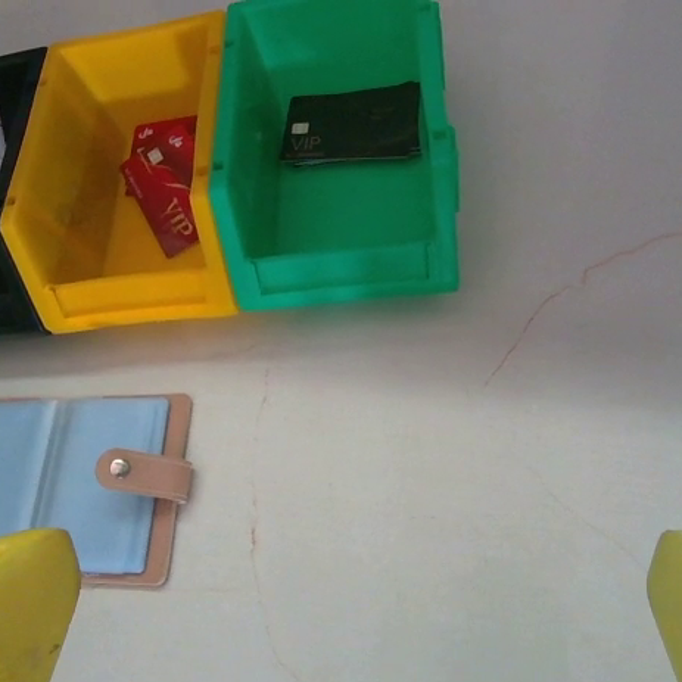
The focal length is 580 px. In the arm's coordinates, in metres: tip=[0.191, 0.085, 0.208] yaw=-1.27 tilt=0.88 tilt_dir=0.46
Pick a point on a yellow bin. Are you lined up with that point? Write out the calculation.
Yellow bin: at (90, 261)
Where the gripper would land if lowered straight down: (439, 584)
Offset right in the picture ≈ -0.213 m
Offset up in the picture ≈ 0.192 m
Picture right, in the arm's axes = (cos(yaw), sin(yaw)) = (cos(-1.27), sin(-1.27)) = (0.296, -0.955)
Picture up, in the arm's axes = (-sin(yaw), cos(yaw)) = (0.955, 0.296)
Move = offset right * picture right + offset up * picture up = -0.213 * (0.296, -0.955) + 0.192 * (0.955, 0.296) = (0.120, 0.260) m
New position = tip + move = (0.191, 0.085) + (0.120, 0.260) = (0.311, 0.345) m
Length of the move = sqrt(0.120^2 + 0.260^2) = 0.286 m
Lined up (within 0.02 m)? 0.286 >= 0.02, so no
